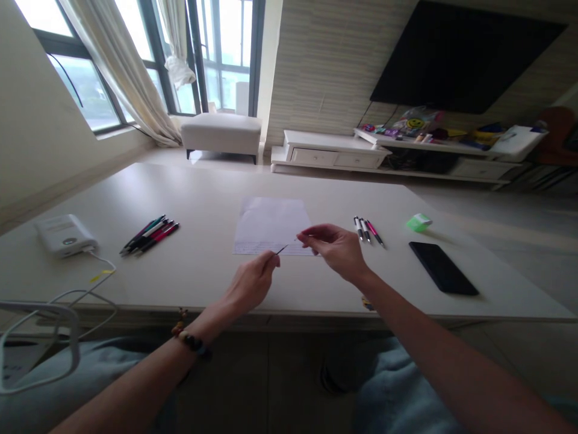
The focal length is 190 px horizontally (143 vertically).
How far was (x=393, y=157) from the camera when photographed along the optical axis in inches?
78.81

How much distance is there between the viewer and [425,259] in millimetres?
507

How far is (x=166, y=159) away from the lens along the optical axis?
175.7cm

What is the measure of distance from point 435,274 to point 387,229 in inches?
7.13

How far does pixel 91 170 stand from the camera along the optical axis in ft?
4.201

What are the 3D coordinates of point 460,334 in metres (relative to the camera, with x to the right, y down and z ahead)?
(0.526, 0.481, 0.652)

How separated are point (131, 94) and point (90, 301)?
1978 millimetres

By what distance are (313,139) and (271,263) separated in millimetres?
1747

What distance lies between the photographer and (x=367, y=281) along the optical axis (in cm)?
27.0

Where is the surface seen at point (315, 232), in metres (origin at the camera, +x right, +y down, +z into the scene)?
(0.043, 0.035, 0.323)

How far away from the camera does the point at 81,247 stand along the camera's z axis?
0.346 meters

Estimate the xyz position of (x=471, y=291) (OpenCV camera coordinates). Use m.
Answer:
(0.382, 0.209, 0.445)

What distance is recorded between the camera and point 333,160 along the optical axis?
1.686 metres

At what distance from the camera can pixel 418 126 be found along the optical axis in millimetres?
1813

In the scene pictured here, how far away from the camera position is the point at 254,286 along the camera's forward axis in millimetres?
277

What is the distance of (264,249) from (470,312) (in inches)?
17.17

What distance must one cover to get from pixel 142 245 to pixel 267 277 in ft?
1.005
